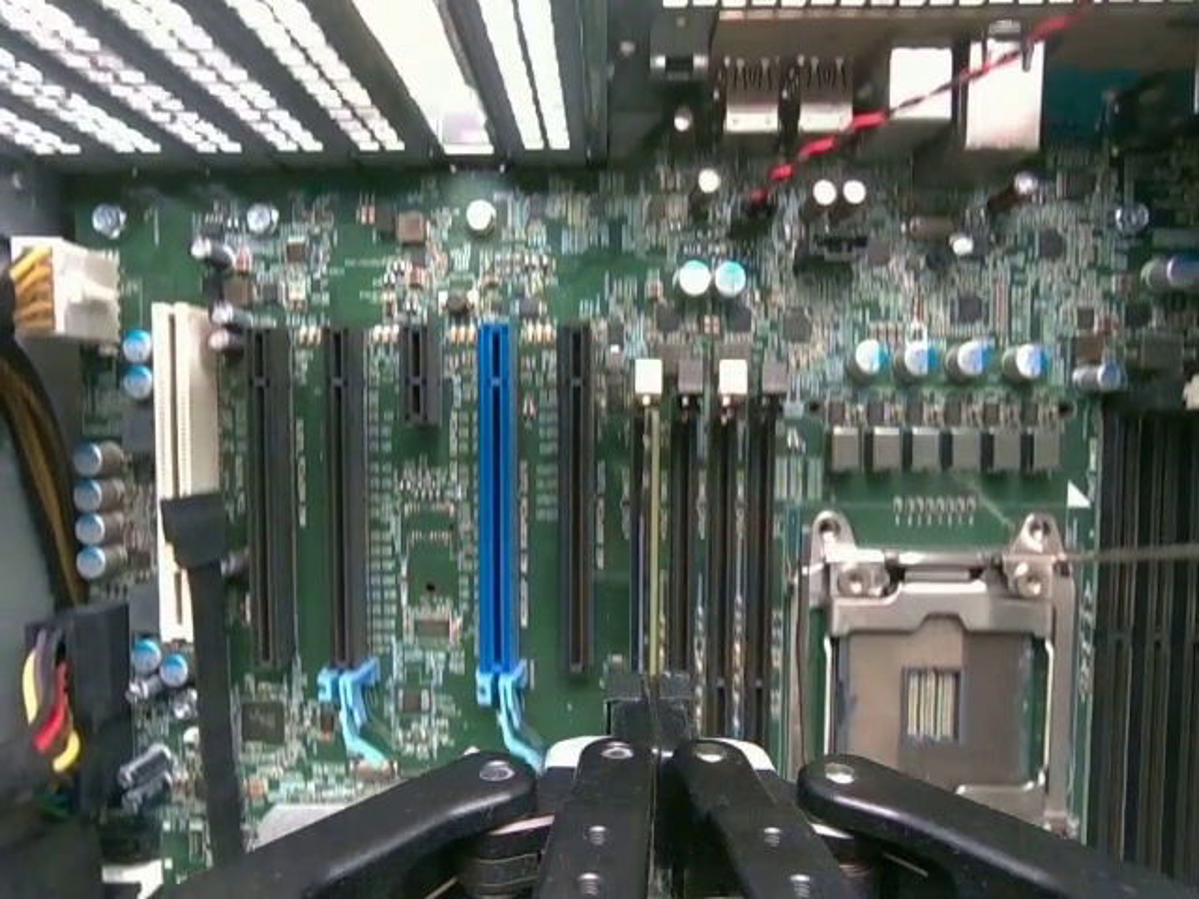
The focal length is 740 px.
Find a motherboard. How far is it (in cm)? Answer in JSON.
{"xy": [452, 564], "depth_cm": 20.1}
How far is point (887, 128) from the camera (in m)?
0.172
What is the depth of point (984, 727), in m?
0.197
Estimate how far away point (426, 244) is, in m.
0.196
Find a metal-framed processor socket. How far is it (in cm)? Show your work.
Position in the image: (937, 677)
Endpoints: (822, 670), (1073, 672)
Apparent size = sqrt((1073 - 822)^2 + (672 - 670)^2) = 251 px
Physical size ≈ 6.8 cm
Distance = focal length * physical size / apparent size = 740 * 6.8 / 251 = 20.0 cm
